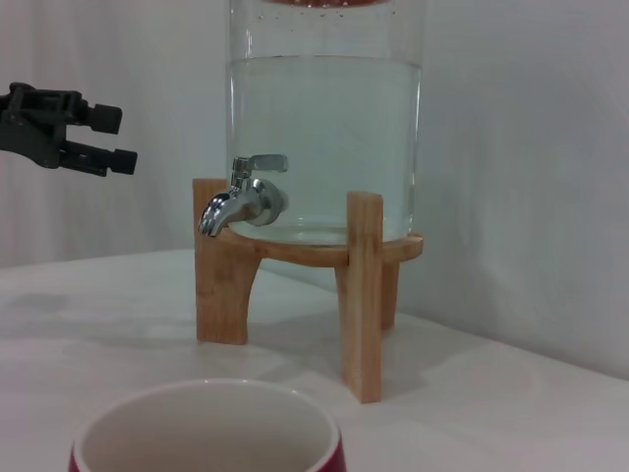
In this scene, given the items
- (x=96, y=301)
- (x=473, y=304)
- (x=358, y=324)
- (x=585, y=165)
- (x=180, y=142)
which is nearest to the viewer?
(x=358, y=324)

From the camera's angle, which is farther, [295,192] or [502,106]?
[502,106]

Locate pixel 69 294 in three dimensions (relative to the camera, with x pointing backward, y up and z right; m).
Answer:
(-0.700, -0.064, -0.294)

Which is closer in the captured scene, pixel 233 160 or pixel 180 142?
pixel 233 160

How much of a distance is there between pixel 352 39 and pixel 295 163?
94 millimetres

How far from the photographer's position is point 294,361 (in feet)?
1.677

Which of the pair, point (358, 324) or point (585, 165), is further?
point (585, 165)

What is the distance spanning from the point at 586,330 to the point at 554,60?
227 millimetres

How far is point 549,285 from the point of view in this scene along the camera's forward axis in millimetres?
524

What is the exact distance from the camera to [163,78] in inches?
36.43

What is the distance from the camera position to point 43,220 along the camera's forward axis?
1.348 metres

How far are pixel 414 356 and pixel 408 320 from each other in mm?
106

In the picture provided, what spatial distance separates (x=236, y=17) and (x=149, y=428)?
0.310m

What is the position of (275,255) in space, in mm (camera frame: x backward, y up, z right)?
(-444, -12, -34)

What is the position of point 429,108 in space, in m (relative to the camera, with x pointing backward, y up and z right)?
(-0.592, 0.130, 0.108)

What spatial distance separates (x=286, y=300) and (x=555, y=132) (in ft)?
1.132

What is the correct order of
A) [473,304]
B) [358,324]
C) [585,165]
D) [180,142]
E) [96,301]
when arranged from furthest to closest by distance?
[180,142], [96,301], [473,304], [585,165], [358,324]

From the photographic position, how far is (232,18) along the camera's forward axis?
0.430 metres

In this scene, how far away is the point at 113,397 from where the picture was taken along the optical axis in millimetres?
436

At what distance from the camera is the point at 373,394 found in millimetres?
433

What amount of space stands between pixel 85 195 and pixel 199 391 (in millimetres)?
1065

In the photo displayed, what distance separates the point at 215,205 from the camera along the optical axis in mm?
412

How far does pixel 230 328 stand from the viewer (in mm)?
535
